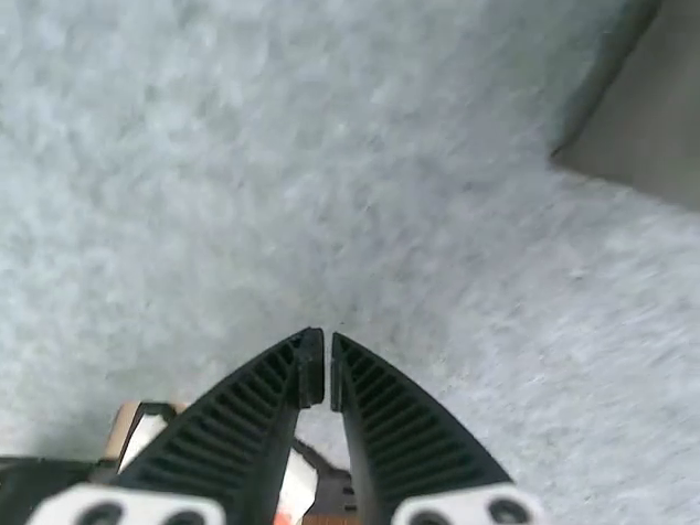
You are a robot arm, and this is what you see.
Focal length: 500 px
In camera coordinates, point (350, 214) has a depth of 0.192 m.
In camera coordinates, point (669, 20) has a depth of 0.137 m.
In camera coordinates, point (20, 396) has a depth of 0.269 m.
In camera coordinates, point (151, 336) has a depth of 0.236 m.
